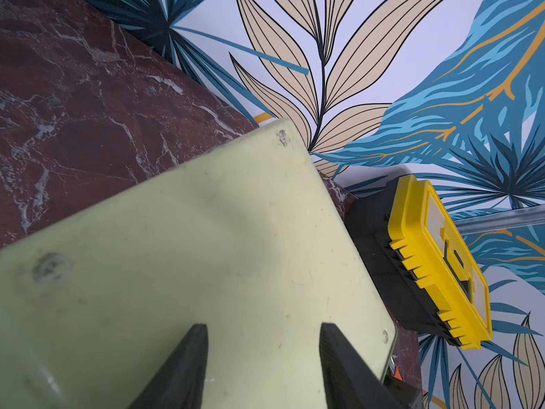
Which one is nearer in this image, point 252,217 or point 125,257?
point 125,257

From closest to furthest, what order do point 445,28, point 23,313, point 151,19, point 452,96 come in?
1. point 23,313
2. point 445,28
3. point 151,19
4. point 452,96

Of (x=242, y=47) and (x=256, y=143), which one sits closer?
(x=256, y=143)

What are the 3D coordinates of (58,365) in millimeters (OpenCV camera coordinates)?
(-67, 47, 68)

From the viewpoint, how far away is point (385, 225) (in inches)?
17.62

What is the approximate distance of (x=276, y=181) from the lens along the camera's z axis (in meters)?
0.144

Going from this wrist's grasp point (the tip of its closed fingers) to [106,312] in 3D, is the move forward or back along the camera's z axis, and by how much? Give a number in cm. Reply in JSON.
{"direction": "back", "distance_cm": 1.8}

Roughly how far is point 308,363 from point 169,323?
0.084 m

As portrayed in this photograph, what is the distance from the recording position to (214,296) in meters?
0.103

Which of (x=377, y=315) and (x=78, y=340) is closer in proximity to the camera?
(x=78, y=340)

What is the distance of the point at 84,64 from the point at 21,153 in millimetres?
140

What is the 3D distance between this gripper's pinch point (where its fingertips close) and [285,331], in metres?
0.035

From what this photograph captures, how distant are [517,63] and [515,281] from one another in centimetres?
53.6

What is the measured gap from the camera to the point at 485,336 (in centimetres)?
49.9

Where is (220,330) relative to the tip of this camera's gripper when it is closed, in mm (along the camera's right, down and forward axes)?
(-19, 3, 7)

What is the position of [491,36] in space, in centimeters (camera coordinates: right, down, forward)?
(28.5, -20.6, 31.1)

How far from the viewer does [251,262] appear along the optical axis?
0.119 meters

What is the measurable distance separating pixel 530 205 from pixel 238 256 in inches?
33.32

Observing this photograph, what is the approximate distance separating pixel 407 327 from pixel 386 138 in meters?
0.464

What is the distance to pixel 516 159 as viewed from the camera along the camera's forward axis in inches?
19.36

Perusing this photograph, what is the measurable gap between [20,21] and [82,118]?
126 millimetres

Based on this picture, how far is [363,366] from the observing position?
71 millimetres

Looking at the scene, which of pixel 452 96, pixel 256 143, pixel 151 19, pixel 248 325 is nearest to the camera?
pixel 248 325

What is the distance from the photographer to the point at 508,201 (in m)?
0.616

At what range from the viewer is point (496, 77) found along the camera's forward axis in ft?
1.169

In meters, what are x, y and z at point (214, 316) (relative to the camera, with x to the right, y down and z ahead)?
(-0.026, 0.047, 0.102)

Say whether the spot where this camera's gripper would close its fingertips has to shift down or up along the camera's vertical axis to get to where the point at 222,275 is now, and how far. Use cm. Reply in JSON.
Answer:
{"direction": "up", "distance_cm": 1.8}
